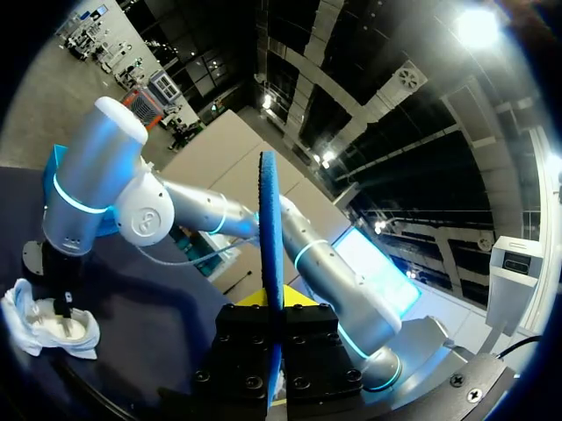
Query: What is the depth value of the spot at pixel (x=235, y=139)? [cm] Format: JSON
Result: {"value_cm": 235.7}
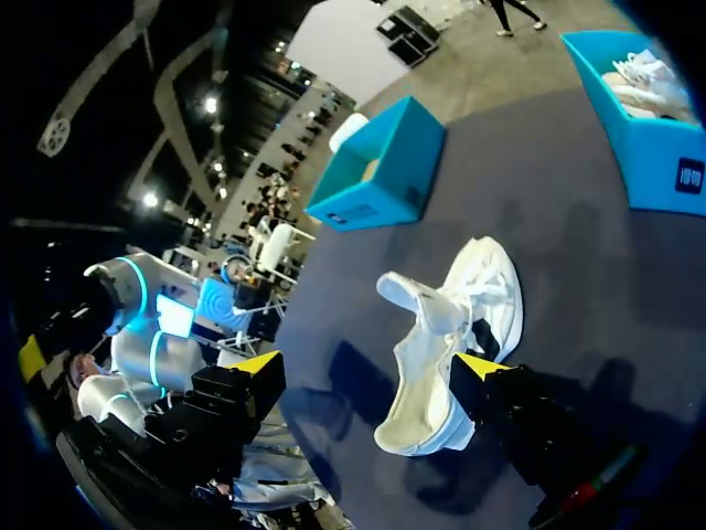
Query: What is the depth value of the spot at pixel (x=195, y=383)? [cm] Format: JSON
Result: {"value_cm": 6.3}
